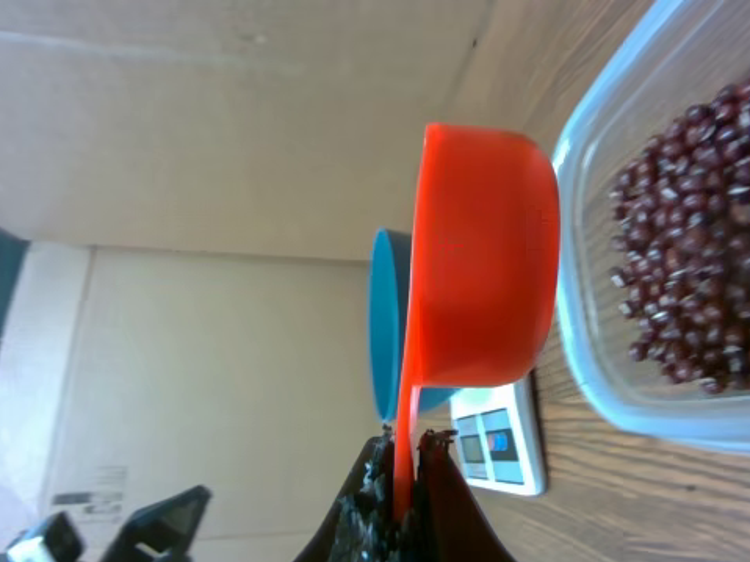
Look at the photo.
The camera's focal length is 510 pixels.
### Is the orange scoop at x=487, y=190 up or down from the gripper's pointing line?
Up

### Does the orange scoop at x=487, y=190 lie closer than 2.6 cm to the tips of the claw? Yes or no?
No

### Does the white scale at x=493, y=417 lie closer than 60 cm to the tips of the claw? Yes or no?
Yes

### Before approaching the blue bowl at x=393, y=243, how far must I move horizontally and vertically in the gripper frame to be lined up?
2.1 cm left, 6.7 cm down

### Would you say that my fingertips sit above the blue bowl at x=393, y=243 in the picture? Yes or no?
No

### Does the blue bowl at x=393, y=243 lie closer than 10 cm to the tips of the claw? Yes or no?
No

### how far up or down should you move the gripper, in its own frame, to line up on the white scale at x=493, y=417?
19.4 cm down

